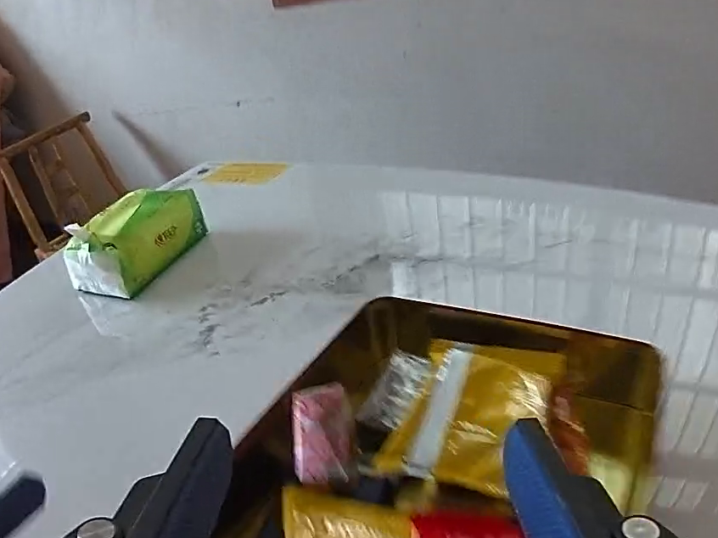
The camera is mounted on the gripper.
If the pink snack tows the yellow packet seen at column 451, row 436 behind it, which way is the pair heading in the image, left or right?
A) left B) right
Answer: A)
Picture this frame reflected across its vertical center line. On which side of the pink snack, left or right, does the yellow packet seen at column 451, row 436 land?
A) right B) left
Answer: B)
